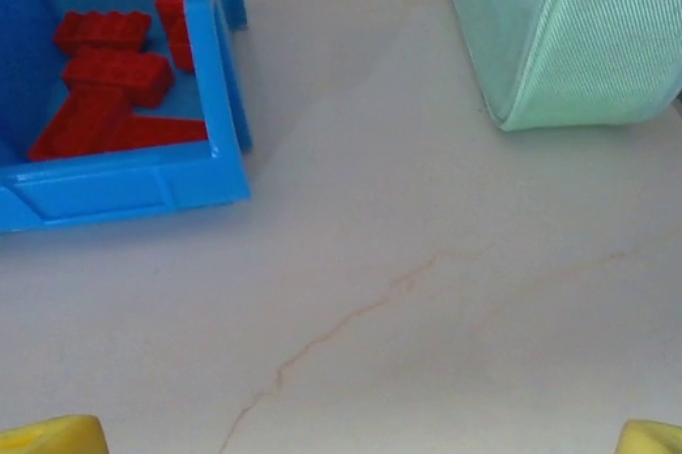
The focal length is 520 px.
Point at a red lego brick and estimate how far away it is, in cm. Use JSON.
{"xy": [143, 75], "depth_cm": 33.3}
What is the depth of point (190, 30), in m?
0.220
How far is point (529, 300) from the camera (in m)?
0.261
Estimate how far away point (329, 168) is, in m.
0.314
